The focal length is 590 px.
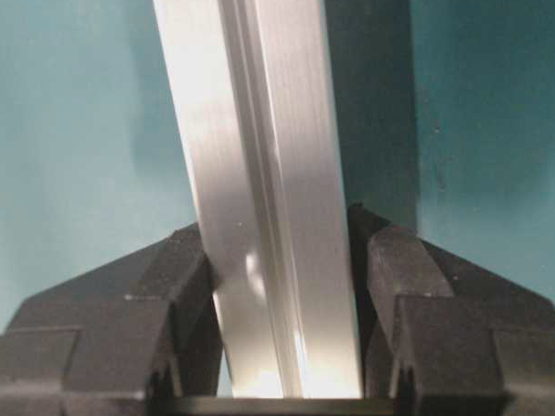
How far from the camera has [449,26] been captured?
0.499 ft

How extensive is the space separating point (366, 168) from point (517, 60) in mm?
48

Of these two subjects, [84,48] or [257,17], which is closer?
[257,17]

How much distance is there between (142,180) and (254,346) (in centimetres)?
6.6

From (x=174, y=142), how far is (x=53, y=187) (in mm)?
40

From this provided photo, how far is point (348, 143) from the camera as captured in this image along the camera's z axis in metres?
0.17

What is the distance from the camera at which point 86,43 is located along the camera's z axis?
0.16 metres

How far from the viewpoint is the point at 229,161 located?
0.12 metres

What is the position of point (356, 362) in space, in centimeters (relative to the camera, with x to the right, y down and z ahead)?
(1.7, 3.4, 13.0)

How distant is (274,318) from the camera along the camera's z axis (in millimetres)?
129

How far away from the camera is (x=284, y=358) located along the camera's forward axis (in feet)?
0.44

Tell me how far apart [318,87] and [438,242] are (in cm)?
8.0

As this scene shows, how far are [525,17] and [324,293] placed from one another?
0.09 metres

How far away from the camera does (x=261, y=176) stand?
4.80 inches

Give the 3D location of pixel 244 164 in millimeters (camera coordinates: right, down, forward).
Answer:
(-7, -9, 118)

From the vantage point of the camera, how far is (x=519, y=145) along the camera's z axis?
162 millimetres

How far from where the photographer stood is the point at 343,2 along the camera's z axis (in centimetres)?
15.1

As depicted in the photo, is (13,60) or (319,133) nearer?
(319,133)

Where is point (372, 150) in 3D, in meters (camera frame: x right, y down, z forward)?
(0.026, -0.016, 0.165)

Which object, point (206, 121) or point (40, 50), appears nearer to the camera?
point (206, 121)
